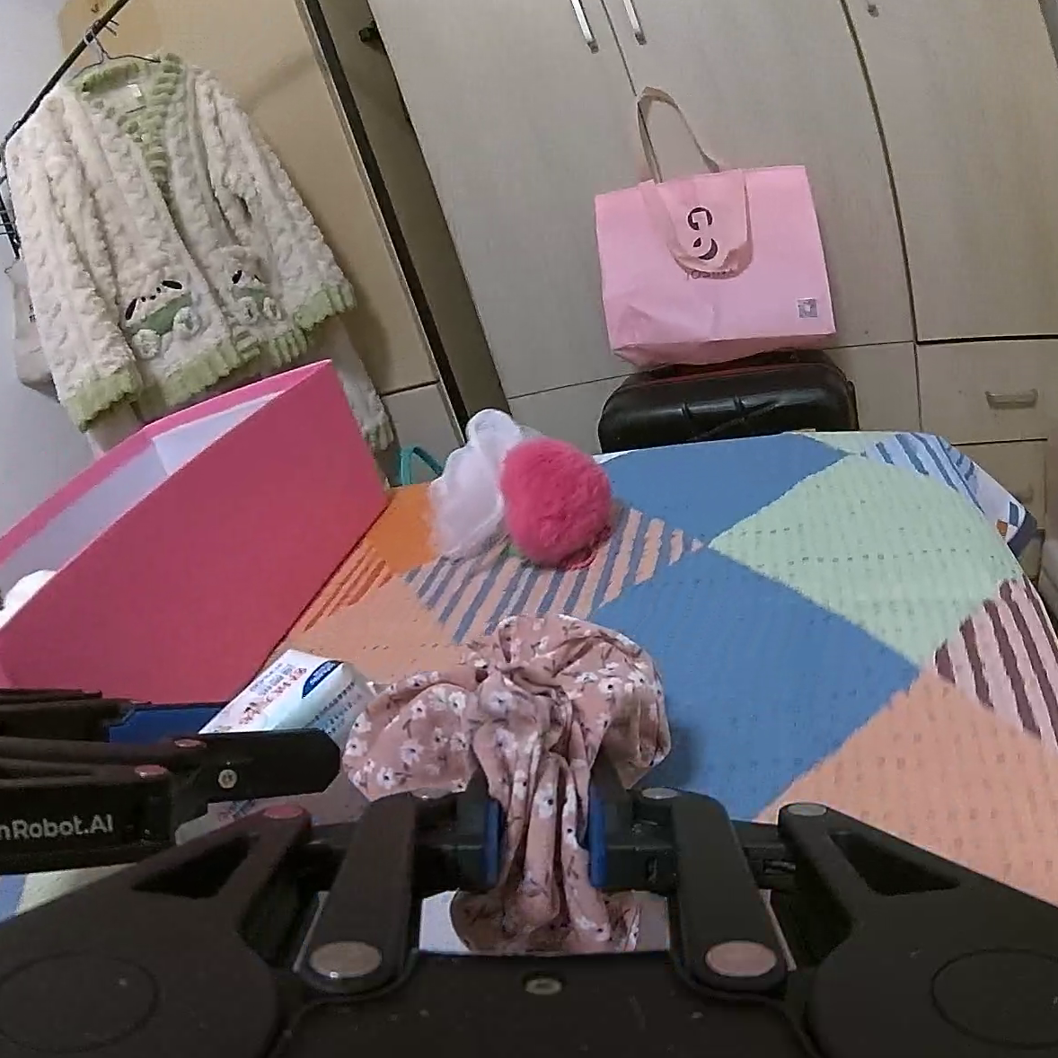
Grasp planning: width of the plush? 5.1 centimetres
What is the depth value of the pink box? 27.6 centimetres
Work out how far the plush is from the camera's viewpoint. 30.0 centimetres
